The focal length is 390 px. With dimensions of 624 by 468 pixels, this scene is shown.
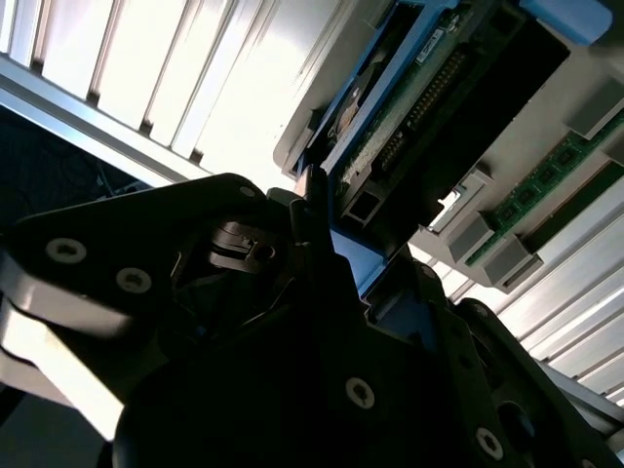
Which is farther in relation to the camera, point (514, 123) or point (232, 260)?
point (514, 123)

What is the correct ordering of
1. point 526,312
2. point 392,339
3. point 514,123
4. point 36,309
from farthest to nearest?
point 526,312 > point 514,123 > point 392,339 > point 36,309

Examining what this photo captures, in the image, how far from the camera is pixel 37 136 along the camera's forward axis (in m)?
1.17

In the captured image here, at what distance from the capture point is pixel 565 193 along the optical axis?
0.27 metres

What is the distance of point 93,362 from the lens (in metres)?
0.06

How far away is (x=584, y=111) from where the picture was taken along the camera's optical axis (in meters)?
0.23

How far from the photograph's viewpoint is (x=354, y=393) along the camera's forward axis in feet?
0.21

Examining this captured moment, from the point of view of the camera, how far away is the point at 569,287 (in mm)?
314

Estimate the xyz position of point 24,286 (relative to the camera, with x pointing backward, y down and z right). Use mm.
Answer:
(-63, 9, -47)

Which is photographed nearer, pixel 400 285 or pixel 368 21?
pixel 400 285

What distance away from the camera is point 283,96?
0.842 ft

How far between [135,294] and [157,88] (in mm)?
235

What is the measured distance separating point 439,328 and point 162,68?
245 mm

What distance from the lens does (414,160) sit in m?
0.11

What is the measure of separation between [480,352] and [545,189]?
18.1cm

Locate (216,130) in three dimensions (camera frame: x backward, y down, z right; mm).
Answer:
(-273, -72, -67)

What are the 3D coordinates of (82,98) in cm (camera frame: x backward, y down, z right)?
(-26.9, -9.4, -16.1)

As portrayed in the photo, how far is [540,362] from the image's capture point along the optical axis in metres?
0.36

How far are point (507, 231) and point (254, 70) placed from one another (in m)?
0.20

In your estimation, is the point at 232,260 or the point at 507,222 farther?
the point at 507,222

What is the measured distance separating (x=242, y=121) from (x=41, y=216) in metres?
0.21

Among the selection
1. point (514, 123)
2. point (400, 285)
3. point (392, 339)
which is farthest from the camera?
point (514, 123)

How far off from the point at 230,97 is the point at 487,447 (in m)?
0.25
